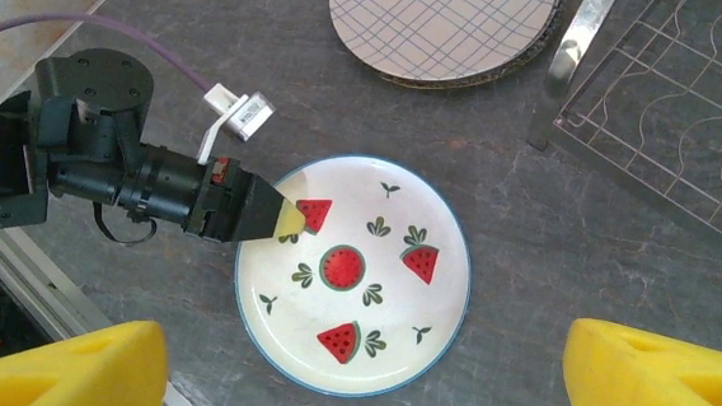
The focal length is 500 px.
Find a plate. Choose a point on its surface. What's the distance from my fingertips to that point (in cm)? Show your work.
Where the fingertips would meet: pixel (365, 343), depth ≈ 9.3 cm
Plate: pixel (354, 303), depth ≈ 46.2 cm
Ahead = object depth − fingertip depth = 46.2 − 9.3 = 36.9 cm
Right of the fingertips ≈ -0.9 cm
Down from the fingertips ≈ 10.2 cm
Distance = √(ahead² + right² + down²) = √(36.9² + (-0.9)² + 10.2²) = 38.3 cm
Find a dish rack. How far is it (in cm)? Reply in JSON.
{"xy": [667, 115], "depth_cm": 45.1}
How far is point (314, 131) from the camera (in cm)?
55.6
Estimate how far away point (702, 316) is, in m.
0.417
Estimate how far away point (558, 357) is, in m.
0.424
